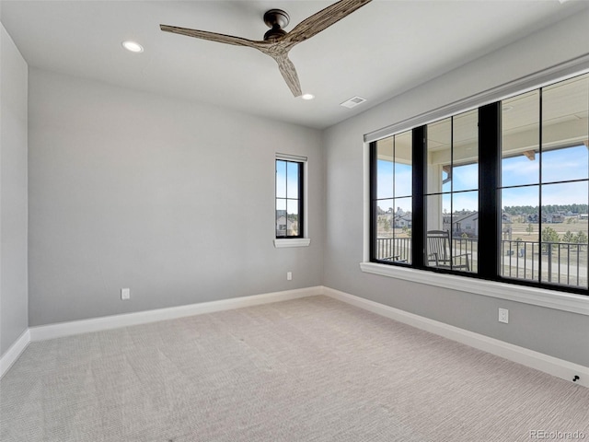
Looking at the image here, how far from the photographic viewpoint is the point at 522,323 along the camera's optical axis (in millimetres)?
2367

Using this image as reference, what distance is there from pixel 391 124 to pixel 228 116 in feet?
6.84

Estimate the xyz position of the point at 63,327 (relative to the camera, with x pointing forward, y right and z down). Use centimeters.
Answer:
(293, -232, 107)

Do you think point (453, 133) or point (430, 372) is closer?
point (430, 372)

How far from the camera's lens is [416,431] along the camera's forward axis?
1.62 m

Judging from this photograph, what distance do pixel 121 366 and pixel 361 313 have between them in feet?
8.56

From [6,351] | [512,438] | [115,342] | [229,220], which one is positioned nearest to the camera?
[512,438]

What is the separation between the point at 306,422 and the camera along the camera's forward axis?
5.57ft

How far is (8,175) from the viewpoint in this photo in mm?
2340

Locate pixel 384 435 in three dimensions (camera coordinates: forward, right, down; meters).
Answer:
(1.59, 0.49, 1.17)

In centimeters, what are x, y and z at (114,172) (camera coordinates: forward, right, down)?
(317, -197, -53)

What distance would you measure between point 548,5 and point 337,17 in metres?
1.51

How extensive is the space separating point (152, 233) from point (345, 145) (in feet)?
9.27

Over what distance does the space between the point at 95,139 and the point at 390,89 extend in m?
3.25

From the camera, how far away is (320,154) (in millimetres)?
4672

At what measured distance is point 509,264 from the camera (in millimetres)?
2627

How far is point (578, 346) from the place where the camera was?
2.08 meters

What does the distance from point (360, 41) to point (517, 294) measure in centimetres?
243

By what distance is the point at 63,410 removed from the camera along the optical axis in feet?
5.89

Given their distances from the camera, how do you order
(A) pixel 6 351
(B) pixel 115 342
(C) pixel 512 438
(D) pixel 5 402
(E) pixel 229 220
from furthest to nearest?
(E) pixel 229 220 > (B) pixel 115 342 > (A) pixel 6 351 > (D) pixel 5 402 > (C) pixel 512 438

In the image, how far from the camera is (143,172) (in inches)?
131

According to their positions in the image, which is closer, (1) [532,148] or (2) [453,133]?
(1) [532,148]

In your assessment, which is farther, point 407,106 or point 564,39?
point 407,106
